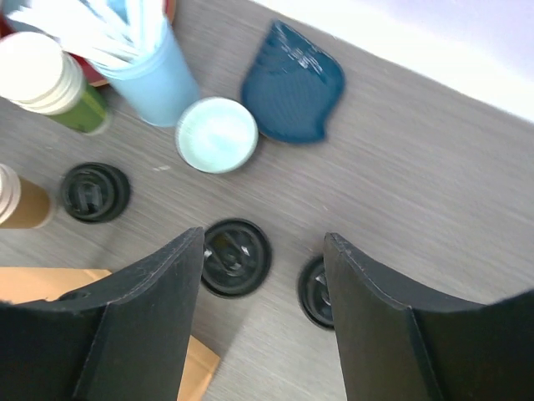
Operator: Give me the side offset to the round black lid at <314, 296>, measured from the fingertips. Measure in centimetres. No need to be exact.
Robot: 5 centimetres to the right
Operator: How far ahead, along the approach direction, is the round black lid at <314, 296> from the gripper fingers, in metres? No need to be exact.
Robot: 0.07 metres
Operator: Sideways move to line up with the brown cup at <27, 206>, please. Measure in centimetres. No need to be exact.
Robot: 32 centimetres to the left
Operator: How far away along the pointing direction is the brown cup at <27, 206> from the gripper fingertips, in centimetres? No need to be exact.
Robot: 19 centimetres
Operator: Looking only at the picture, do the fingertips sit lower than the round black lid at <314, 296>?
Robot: no
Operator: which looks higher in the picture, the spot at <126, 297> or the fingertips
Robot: the fingertips
